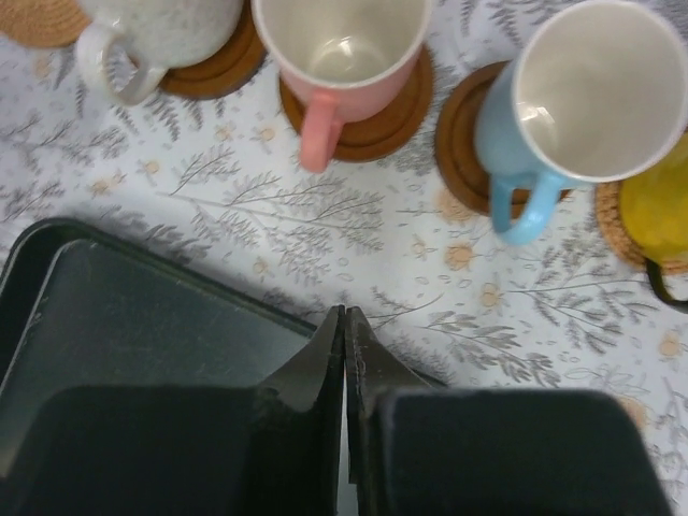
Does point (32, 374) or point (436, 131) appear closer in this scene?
point (436, 131)

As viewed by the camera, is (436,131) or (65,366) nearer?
(436,131)

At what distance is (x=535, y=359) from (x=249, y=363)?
0.21 meters

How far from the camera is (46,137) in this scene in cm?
30.6

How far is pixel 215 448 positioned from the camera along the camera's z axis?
0.101ft

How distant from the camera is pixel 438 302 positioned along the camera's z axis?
0.31 metres

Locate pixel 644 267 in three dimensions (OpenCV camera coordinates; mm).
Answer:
(217, 3, 304)

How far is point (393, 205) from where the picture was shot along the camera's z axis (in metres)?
0.31

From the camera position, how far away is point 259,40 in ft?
0.95

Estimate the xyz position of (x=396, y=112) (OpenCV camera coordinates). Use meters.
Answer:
(0.033, -0.104, 0.291)

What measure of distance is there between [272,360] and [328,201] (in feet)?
0.41

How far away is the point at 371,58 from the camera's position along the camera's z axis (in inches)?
11.42

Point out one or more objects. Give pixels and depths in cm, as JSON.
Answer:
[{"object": "yellow cup", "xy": [650, 203], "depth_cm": 26.1}, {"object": "cream cup", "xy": [161, 28], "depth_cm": 23.0}, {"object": "bare tan coaster", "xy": [37, 22], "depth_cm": 29.8}, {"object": "black tray", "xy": [129, 312], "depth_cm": 31.1}, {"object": "pink-handled cup", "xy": [342, 43], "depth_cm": 29.1}, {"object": "light blue cup", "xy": [589, 91], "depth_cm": 24.5}]

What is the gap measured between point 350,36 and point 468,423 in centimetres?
30.3

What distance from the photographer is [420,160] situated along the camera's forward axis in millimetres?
304

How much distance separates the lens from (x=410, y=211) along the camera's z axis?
30.6 centimetres

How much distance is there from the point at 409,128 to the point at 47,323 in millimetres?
302

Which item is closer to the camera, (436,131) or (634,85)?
(634,85)
